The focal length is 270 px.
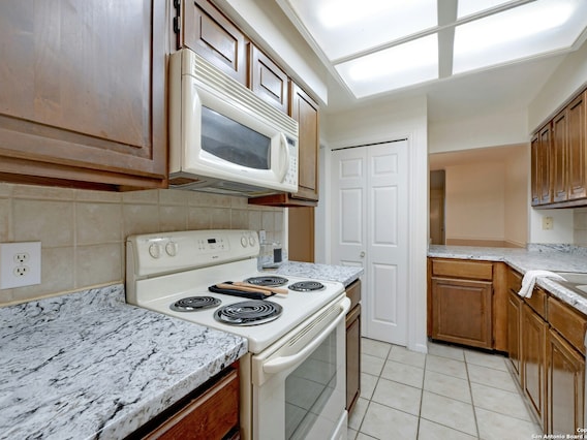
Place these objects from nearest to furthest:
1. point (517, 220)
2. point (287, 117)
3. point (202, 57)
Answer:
point (202, 57), point (287, 117), point (517, 220)

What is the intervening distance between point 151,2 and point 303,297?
1.13 m

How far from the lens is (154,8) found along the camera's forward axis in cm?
80

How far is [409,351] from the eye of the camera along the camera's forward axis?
2.48 meters

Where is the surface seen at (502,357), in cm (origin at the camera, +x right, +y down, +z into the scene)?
(182, 120, 234)

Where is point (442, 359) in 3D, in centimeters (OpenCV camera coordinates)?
(130, 122, 233)

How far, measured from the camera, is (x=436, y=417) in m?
1.65

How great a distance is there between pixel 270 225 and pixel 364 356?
1.52 m

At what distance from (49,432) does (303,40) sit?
1925 millimetres

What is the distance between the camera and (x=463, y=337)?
2.47 m

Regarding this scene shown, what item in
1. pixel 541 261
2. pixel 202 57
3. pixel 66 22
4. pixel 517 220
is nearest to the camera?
pixel 66 22

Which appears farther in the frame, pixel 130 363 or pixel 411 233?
pixel 411 233

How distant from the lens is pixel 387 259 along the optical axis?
2.63 metres

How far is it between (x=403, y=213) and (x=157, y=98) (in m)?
2.28

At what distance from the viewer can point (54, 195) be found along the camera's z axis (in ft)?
2.72

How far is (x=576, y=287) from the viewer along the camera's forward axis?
1.30 m

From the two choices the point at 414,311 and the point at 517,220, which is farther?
the point at 517,220

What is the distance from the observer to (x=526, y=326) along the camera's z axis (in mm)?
1695

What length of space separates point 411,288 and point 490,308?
0.64m

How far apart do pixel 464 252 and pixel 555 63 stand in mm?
1604

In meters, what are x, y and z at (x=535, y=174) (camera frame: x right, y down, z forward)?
(2.28, -0.43, 2.53)

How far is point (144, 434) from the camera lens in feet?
1.58

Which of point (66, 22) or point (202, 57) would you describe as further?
point (202, 57)
